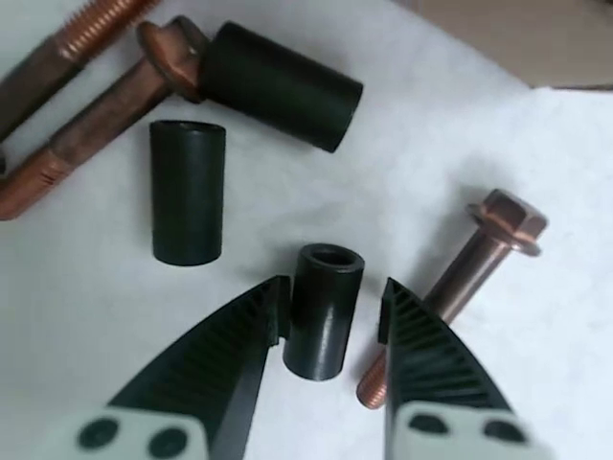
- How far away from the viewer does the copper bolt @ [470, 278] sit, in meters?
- 0.114 m
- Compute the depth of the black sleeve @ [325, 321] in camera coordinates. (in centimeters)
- 11.5 cm
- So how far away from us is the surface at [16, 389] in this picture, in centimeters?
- 13.9 cm
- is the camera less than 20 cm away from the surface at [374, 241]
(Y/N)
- Y
